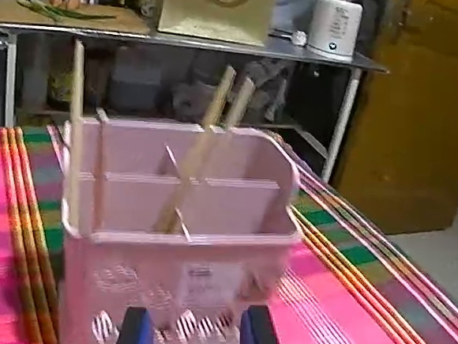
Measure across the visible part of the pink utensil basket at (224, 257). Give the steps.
True size ≈ 13.6 cm
Edges: (64, 236), (290, 251)
Apparent size = sqrt((290 - 64)^2 + (251 - 236)^2) = 226 px
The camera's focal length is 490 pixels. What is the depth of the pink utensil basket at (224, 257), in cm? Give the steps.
Depth = focal length * true size / apparent size = 490 * 13.6 / 226 = 29.5 cm
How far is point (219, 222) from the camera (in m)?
0.327
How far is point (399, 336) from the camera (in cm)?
38.5
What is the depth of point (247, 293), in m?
0.309
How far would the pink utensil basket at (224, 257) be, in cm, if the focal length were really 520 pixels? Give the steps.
Depth = focal length * true size / apparent size = 520 * 13.6 / 226 = 31.3 cm
